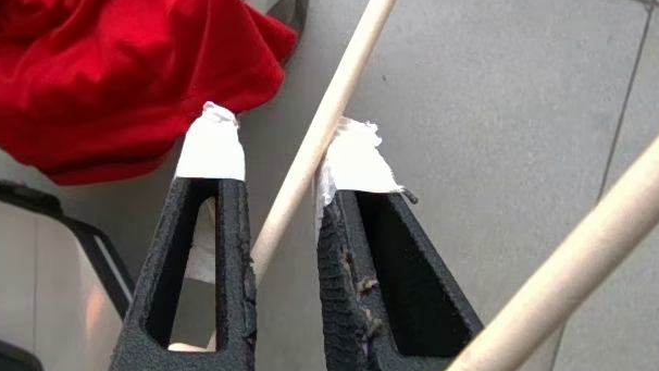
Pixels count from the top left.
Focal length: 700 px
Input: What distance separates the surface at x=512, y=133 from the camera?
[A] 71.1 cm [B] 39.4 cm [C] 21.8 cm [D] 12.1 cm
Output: [A] 71.1 cm
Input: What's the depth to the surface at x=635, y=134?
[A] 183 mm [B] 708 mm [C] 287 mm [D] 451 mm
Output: [B] 708 mm
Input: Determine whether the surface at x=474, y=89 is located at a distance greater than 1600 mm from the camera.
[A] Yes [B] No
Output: [B] No
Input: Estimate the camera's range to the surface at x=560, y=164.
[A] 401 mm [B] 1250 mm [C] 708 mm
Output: [C] 708 mm
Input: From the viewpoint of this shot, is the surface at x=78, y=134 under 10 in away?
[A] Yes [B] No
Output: [B] No
